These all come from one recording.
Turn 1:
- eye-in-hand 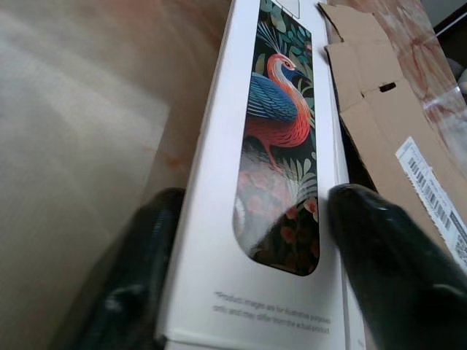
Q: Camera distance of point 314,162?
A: About 11.2 centimetres
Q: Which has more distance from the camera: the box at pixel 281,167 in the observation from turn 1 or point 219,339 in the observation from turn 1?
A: The box at pixel 281,167 in the observation from turn 1
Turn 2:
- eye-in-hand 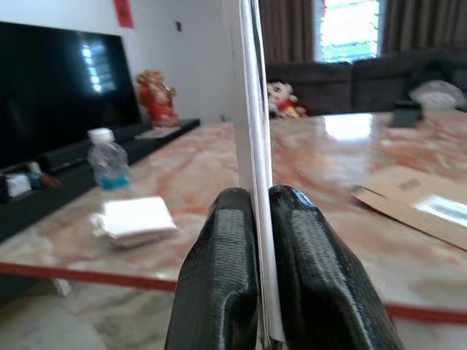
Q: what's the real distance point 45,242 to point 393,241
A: About 44.8 centimetres
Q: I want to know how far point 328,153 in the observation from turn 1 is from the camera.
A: About 12.1 centimetres
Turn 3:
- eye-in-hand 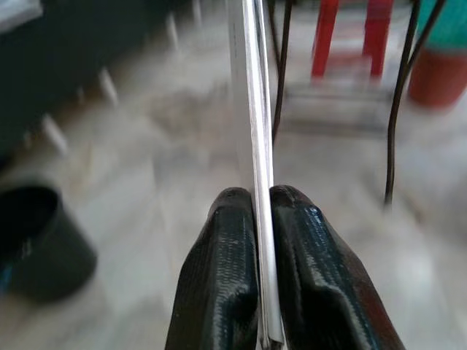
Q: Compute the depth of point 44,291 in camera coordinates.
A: About 79.7 centimetres
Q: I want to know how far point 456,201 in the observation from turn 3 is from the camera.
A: About 95.7 centimetres
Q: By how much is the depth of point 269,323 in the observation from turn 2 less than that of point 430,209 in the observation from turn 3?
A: 88.6 centimetres
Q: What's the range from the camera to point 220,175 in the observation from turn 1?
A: About 8.4 centimetres
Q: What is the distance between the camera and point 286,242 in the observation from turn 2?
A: About 6.5 centimetres
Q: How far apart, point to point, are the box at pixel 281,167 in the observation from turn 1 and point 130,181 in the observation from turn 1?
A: About 5.1 centimetres
